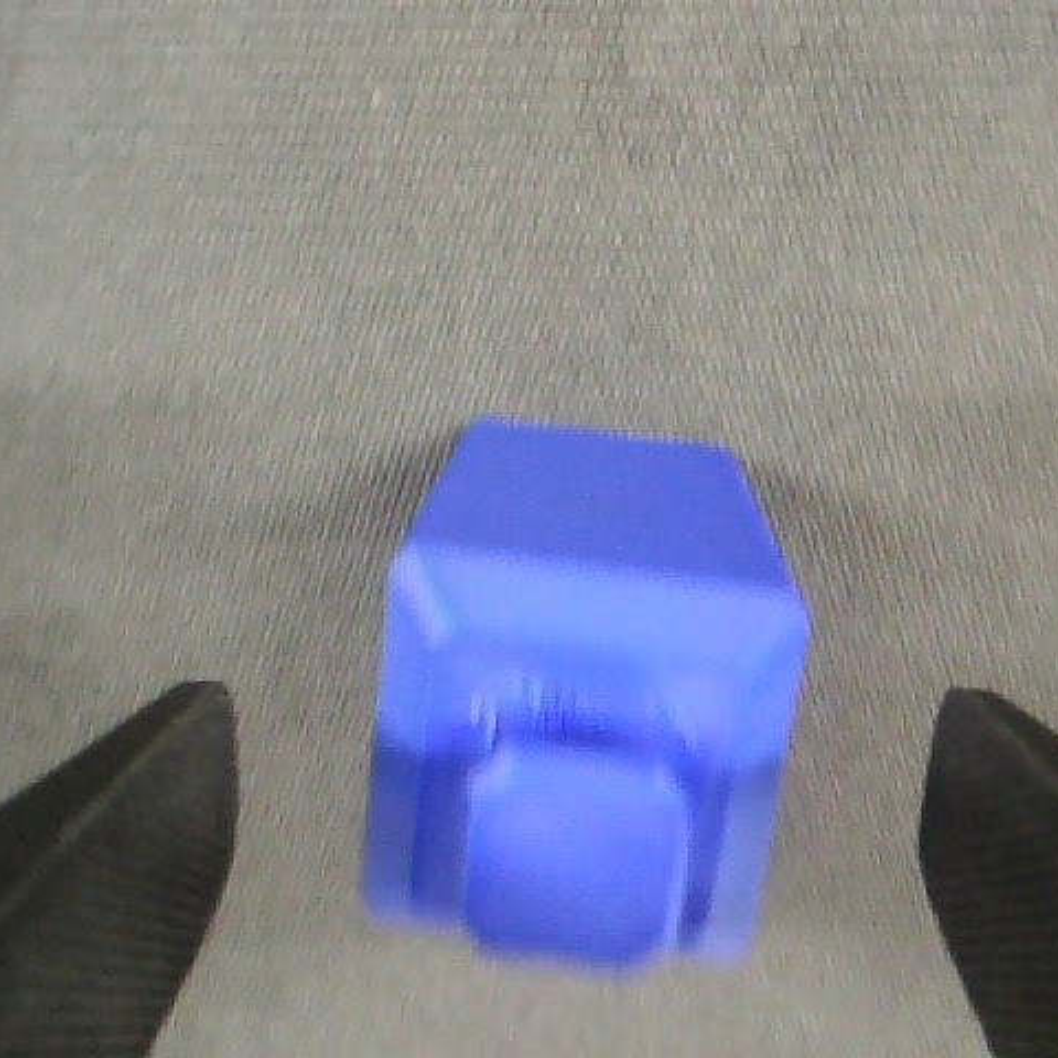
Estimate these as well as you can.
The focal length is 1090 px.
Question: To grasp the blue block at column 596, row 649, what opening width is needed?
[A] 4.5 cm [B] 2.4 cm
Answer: [A]

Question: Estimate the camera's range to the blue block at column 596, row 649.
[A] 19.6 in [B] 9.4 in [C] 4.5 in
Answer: [C]

